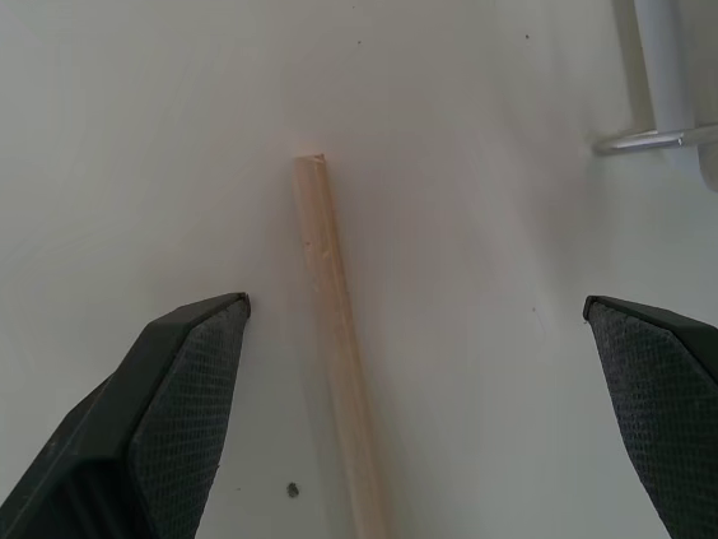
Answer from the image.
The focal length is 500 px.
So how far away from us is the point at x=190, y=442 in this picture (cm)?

7.3 cm.

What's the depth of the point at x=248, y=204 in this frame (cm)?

10.5 cm.

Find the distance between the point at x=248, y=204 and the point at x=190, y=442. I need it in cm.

5.0 cm.

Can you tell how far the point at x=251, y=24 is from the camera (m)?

0.102 m.

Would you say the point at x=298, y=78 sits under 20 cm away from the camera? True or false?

True.

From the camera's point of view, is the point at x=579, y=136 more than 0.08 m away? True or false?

True.

